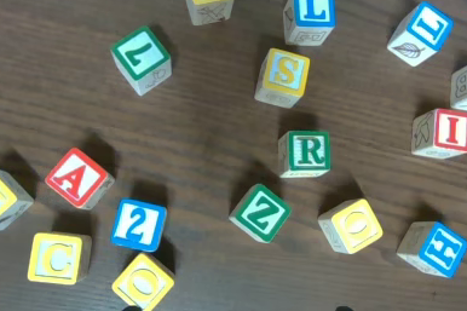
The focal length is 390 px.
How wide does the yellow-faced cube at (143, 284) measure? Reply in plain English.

A gripper closing on the yellow-faced cube at (143, 284) needs an opening of about 2.9 cm.

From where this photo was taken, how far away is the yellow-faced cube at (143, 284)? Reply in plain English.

The distance between the lens and the yellow-faced cube at (143, 284) is 25.1 cm.

